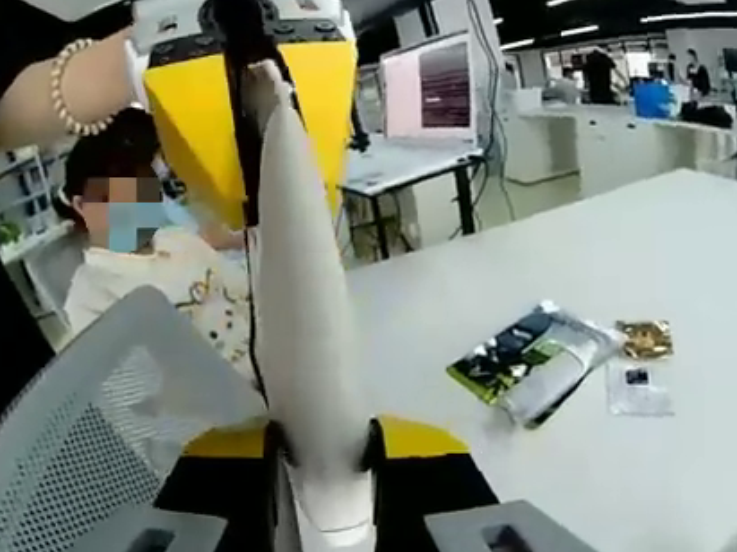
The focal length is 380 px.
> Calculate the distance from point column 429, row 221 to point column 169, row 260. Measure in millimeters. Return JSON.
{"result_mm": 1610}
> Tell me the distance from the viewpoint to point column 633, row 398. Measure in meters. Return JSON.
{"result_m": 0.252}
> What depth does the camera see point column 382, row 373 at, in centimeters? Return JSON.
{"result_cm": 37.1}
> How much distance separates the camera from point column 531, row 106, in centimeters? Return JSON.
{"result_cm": 324.0}
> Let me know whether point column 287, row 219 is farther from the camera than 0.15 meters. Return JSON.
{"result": false}
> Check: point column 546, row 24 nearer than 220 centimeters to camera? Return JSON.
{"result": false}
